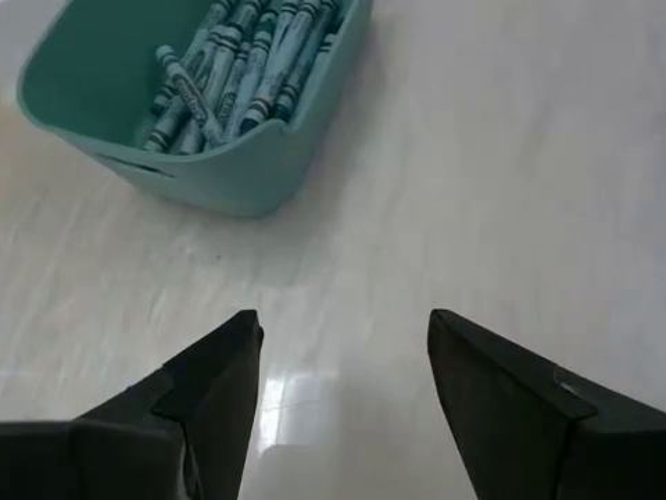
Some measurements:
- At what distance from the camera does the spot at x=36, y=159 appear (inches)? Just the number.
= 8.6
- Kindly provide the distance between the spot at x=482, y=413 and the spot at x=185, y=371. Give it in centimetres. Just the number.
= 5.2
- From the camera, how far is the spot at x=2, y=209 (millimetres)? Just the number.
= 208
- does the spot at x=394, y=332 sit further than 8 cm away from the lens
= yes
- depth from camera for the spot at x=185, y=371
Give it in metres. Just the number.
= 0.072
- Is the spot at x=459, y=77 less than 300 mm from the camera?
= yes
